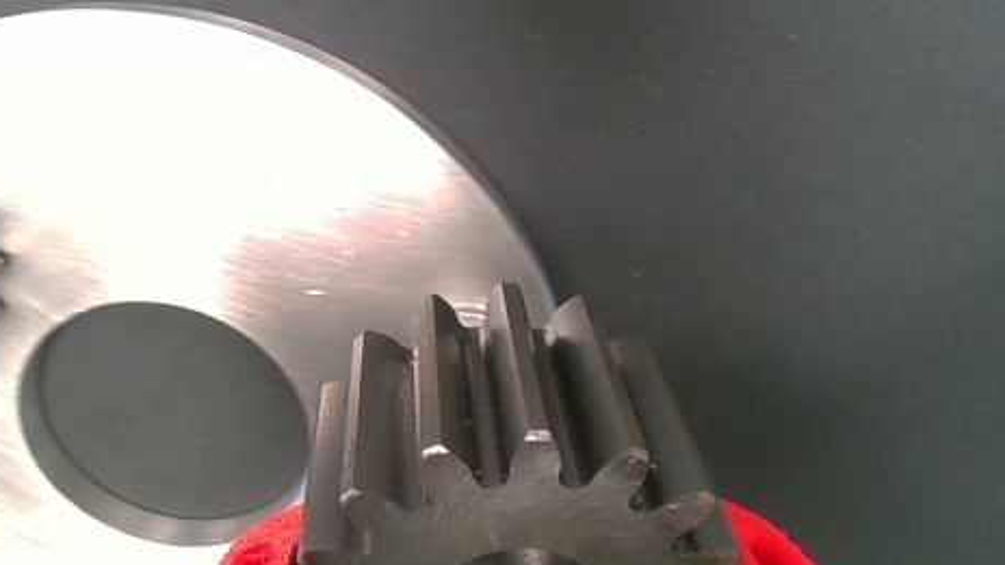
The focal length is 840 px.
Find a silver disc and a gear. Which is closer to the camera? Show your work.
Silver disc: at (163, 159), depth ≈ 12.0 cm
Gear: at (518, 540), depth ≈ 7.7 cm
Depths: 7.7 < 12.0
Answer: gear
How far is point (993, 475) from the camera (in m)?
0.147
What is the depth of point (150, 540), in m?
0.156
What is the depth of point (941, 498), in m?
0.150
